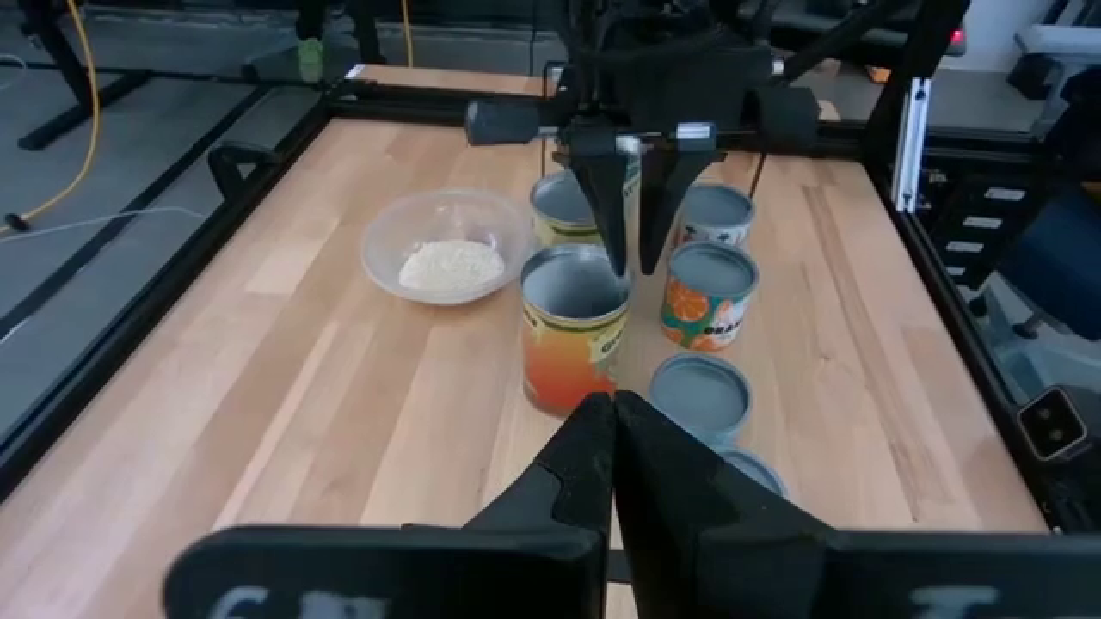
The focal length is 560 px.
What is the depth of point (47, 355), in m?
1.545
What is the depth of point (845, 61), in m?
0.914
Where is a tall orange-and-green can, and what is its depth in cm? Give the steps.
Position in the image: (572, 327)
Endpoints: (523, 329), (623, 329)
Span in the image = 623 − 523 = 100 px
Actual span ≈ 5.9 cm
Distance from the camera = focal length × actual span ÷ span in the image = 560 × 5.9 ÷ 100 = 33.0 cm
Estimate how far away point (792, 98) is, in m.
0.285
